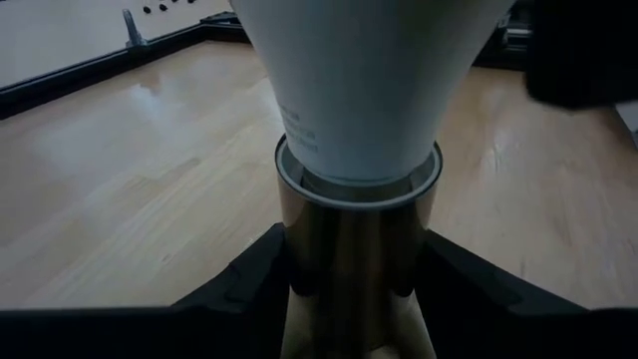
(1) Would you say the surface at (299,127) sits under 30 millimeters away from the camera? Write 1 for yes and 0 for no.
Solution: 0
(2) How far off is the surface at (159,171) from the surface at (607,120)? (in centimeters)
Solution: Roughly 32.9 centimeters.
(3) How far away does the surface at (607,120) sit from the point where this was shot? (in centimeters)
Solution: Estimated at 24.5 centimeters.
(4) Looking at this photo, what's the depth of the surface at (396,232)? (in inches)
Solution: Estimated at 2.9 inches.
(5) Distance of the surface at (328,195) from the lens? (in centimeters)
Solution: Somewhere near 6.9 centimeters.
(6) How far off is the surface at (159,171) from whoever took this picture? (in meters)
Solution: 0.208 meters, roughly.
